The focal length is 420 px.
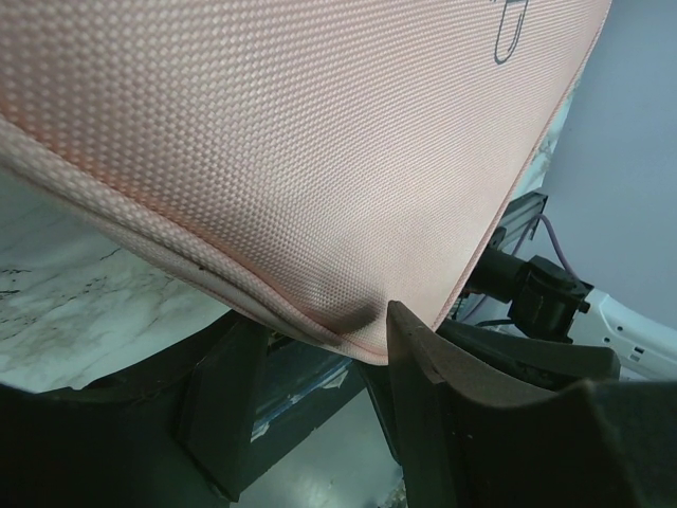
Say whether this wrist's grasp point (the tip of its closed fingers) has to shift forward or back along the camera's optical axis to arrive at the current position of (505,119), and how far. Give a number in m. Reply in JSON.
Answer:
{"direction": "forward", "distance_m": 0.021}

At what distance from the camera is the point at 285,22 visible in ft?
0.278

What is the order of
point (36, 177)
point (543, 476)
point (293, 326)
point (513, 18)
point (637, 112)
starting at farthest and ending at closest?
point (637, 112) > point (513, 18) > point (293, 326) > point (36, 177) > point (543, 476)

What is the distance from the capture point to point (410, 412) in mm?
94

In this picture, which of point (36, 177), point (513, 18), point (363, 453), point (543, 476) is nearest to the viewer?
point (543, 476)

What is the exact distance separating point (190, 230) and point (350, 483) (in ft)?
1.783

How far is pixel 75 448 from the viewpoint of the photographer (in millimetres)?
49

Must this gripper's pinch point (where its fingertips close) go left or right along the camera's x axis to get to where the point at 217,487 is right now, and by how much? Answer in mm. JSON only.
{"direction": "left", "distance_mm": 21}

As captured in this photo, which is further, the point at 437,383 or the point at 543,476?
the point at 437,383

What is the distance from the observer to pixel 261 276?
105mm

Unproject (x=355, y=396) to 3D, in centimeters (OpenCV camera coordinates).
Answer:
(1.5, 14.3, 43.0)

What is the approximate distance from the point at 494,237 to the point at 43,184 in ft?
1.943

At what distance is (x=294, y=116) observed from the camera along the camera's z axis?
9.4cm

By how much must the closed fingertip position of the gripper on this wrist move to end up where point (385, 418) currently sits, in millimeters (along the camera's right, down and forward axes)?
(30, 66, 70)

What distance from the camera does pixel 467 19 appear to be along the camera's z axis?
4.99 inches

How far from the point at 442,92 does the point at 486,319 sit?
674mm

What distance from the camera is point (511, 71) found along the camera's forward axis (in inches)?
6.23

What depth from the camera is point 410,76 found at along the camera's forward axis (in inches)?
4.62

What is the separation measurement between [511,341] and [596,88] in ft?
2.102

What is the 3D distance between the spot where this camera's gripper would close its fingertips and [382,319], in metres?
0.023

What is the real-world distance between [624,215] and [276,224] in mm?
784

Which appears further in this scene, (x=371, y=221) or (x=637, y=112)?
(x=637, y=112)

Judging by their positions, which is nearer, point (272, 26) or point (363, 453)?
point (272, 26)

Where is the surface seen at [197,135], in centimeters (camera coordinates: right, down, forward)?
(-2.8, -2.4, 7.9)

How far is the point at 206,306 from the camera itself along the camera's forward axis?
21.9 cm

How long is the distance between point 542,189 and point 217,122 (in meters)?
0.799

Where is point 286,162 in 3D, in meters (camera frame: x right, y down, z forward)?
(-0.013, -0.022, 0.096)
